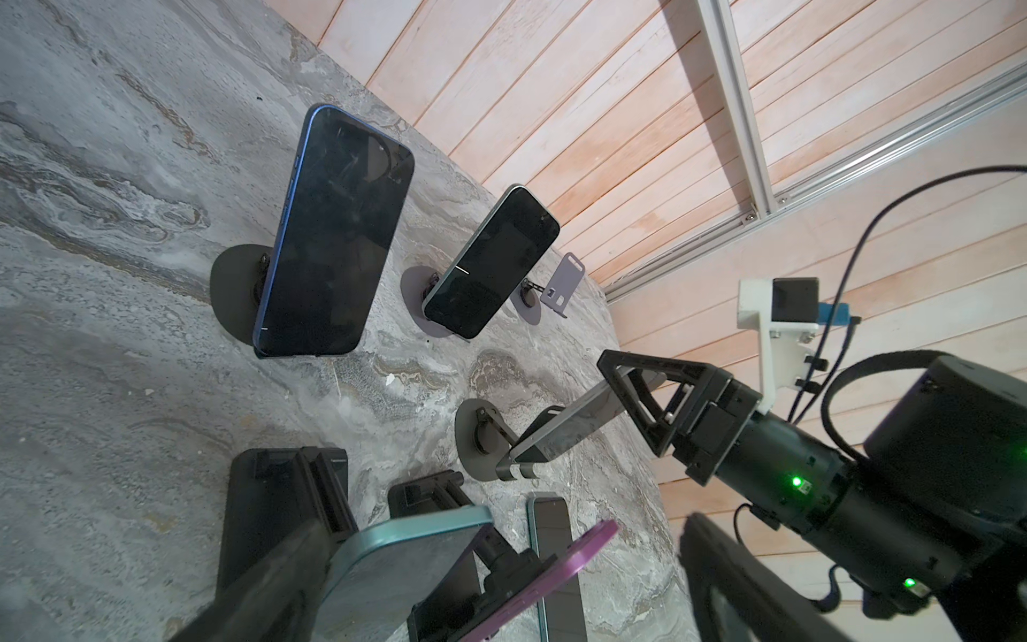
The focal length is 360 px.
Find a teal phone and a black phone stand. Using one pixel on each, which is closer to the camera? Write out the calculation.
Teal phone: at (390, 565), depth ≈ 13.3 cm
Black phone stand: at (240, 264), depth ≈ 26.0 cm
Comparison: 13.3 < 26.0
Answer: teal phone
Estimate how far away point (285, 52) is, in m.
0.374
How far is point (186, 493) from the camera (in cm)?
19.5
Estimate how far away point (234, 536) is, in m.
0.200
